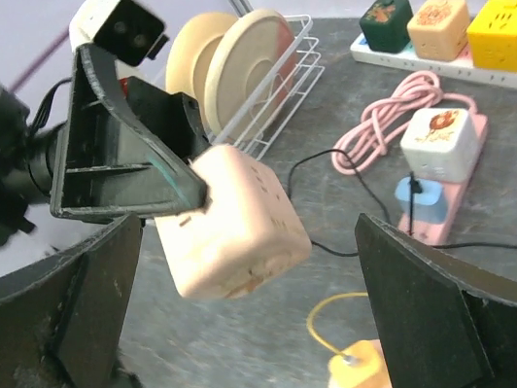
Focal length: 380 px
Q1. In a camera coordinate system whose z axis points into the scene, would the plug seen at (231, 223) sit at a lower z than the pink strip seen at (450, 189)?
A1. yes

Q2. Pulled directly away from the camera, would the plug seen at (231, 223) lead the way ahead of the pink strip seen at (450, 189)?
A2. no

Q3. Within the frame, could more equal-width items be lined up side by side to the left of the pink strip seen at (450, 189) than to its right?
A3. yes

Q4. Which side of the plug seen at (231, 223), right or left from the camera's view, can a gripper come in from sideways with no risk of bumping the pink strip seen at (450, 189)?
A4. left

